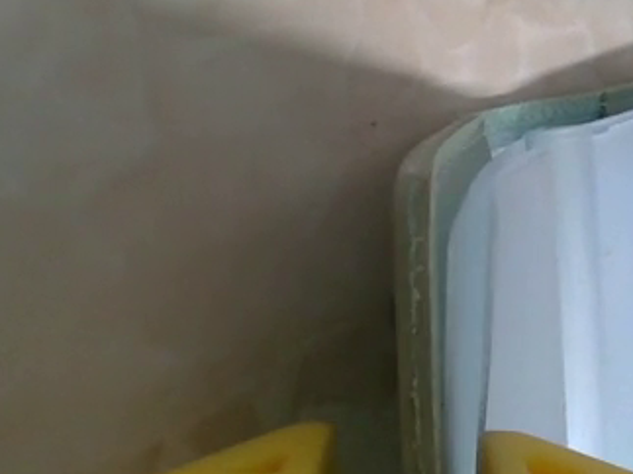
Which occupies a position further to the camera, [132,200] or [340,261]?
[340,261]

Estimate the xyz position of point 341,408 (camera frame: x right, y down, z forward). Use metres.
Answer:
(0.004, 0.026, 0.118)

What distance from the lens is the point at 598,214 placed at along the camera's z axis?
138mm

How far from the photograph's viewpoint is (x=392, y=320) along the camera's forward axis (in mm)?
124

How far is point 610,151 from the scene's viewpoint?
0.452ft

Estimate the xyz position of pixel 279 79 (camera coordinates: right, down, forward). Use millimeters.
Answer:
(-5, -21, 104)

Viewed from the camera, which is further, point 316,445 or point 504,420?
point 504,420

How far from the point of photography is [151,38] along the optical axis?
9.1cm

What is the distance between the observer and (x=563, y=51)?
0.491 feet

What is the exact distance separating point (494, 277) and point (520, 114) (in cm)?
2.9

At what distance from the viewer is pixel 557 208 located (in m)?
0.128

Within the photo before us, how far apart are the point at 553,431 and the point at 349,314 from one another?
4.6 centimetres

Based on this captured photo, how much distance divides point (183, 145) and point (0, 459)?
0.039 metres

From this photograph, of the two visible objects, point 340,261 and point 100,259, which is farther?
point 340,261

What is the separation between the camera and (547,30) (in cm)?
14.5

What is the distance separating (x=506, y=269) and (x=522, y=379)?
0.020m

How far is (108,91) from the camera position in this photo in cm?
8.9

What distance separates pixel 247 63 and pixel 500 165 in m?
0.041

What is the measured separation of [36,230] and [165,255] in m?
0.016

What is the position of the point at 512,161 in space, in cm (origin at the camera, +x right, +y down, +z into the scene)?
(3.1, -1.2, 11.8)

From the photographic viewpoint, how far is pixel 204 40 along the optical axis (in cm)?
9.6
